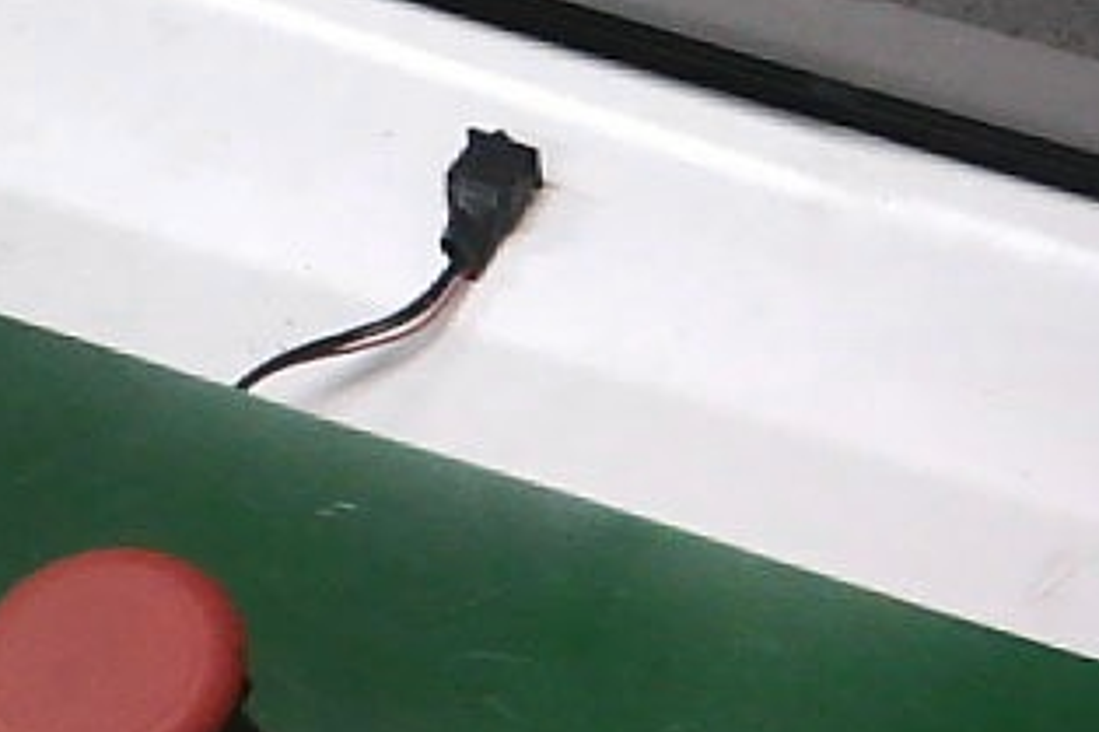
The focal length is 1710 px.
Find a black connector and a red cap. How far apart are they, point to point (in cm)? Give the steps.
Black connector: pixel (495, 180), depth ≈ 45.3 cm
Red cap: pixel (106, 677), depth ≈ 23.6 cm
Gap in the image plane ≈ 10.8 cm
Depth gap = 45.3 - 23.6 = 21.7 cm
Straight-line distance = sqrt(gap in the image plane^2 + depth gap^2) = sqrt(10.8^2 + 21.7^2) = 24.2 cm
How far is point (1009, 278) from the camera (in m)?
0.456
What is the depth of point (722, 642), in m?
0.323
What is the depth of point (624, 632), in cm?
32.4
